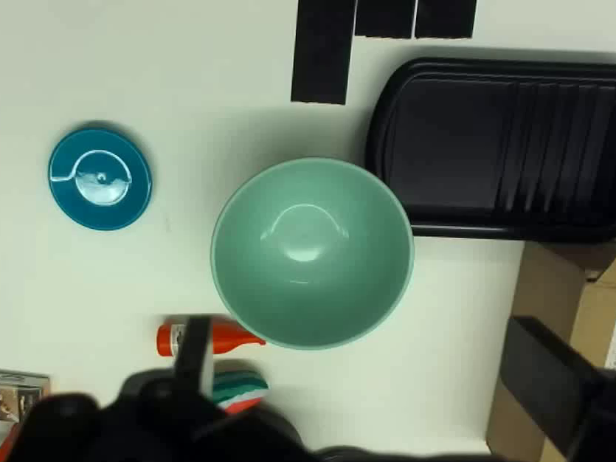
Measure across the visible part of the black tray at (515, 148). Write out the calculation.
True size ≈ 15.6 cm
Opposite edges: (513, 239), (520, 60)
Size in the image = √((520 − 513)² + (239 − 60)²) = 179 px
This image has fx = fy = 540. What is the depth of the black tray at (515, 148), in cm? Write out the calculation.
Depth = focal length × true size / size in the image = 540 × 15.6 / 179 = 47.1 cm
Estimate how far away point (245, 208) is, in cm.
47.4
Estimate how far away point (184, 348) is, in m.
0.136
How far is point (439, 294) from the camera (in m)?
0.543
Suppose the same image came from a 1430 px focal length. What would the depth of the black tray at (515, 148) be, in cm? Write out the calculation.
Depth = focal length × true size / size in the image = 1430 × 15.6 / 179 = 124.6 cm
